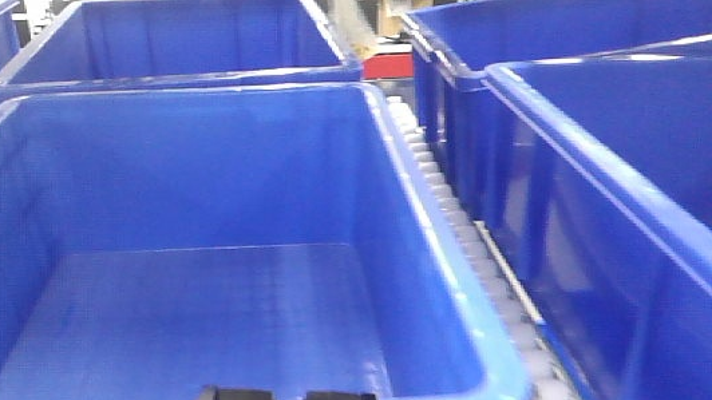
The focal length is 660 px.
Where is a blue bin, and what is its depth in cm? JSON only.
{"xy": [119, 44], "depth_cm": 103.2}
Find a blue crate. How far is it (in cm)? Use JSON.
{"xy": [111, 253], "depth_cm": 64.5}
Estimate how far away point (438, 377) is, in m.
0.330
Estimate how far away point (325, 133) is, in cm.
59.5
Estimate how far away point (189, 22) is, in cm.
102.6
